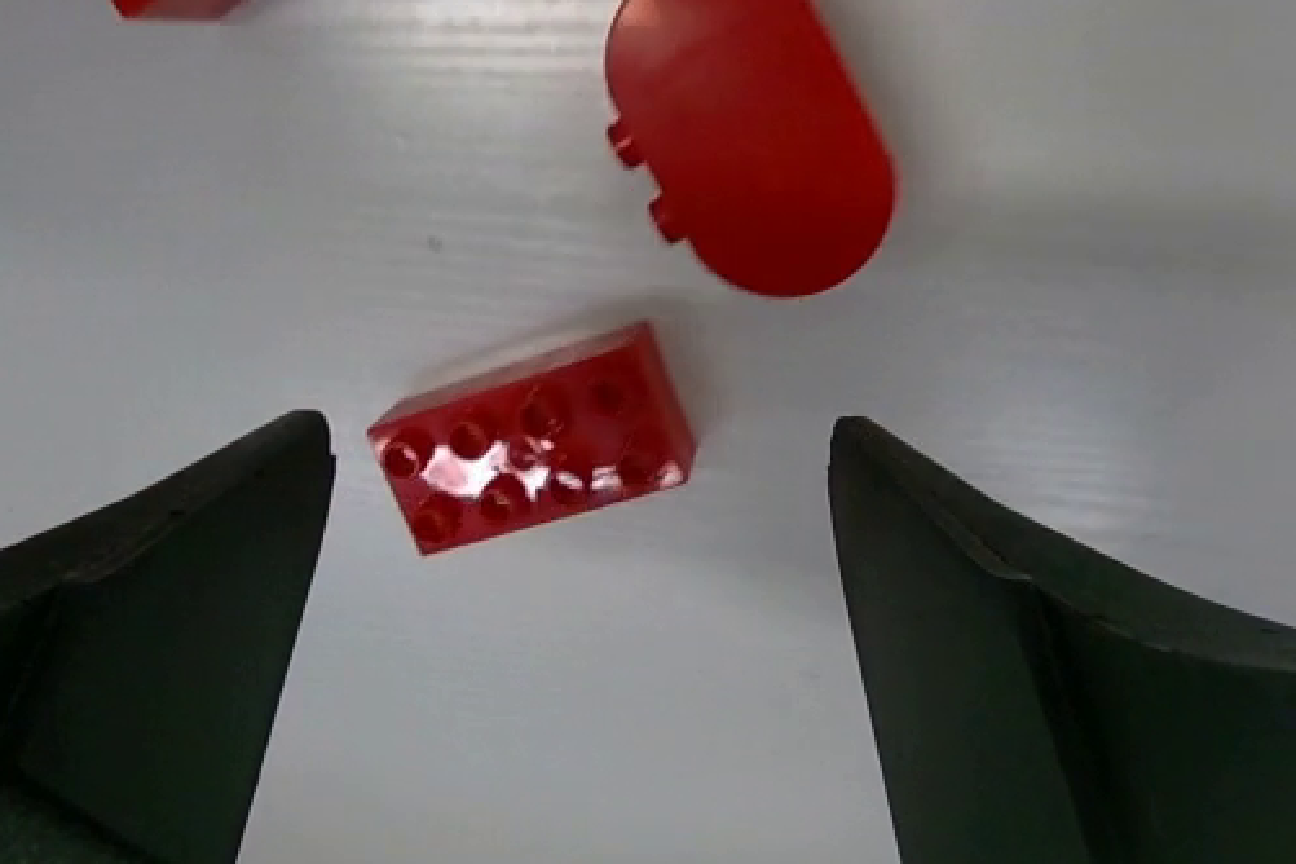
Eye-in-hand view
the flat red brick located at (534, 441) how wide 3.4 centimeters
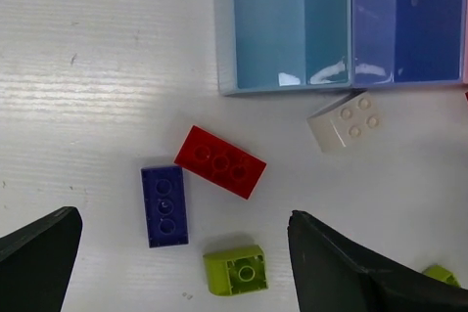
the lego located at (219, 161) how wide 3.2 centimeters
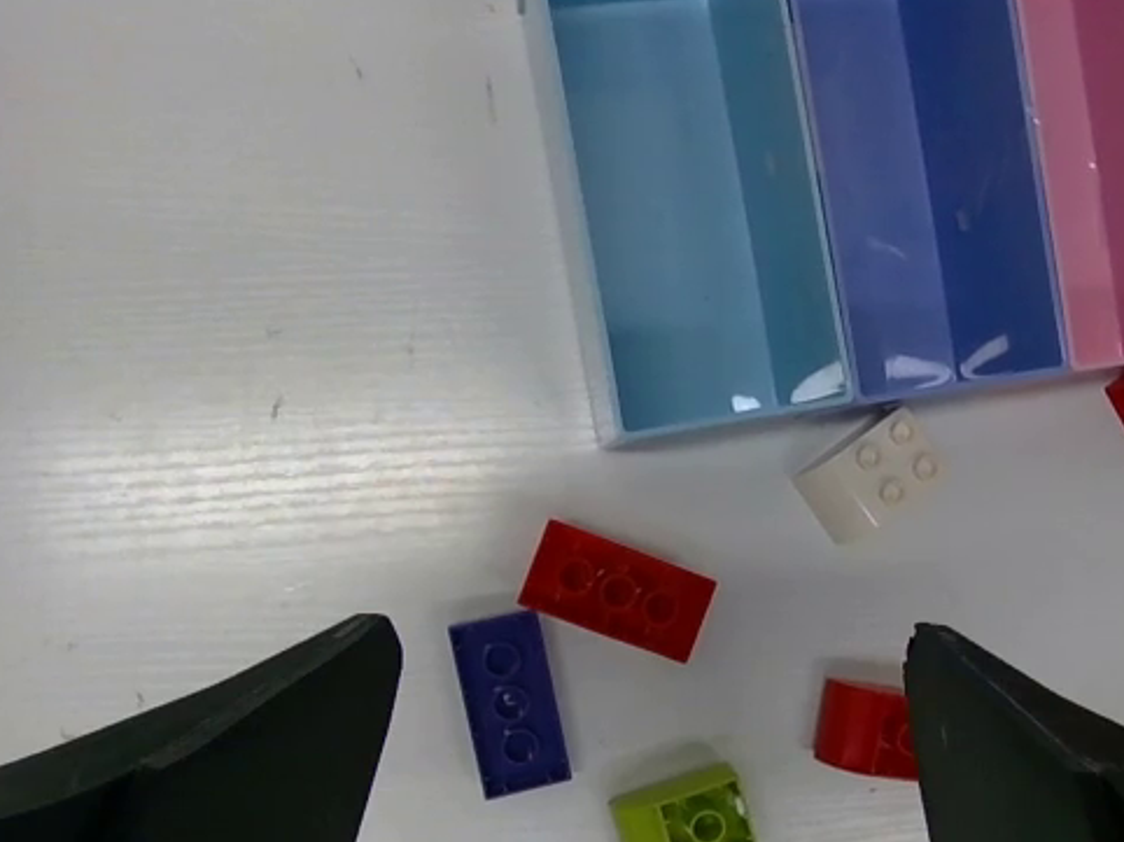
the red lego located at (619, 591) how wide 3.2 centimeters
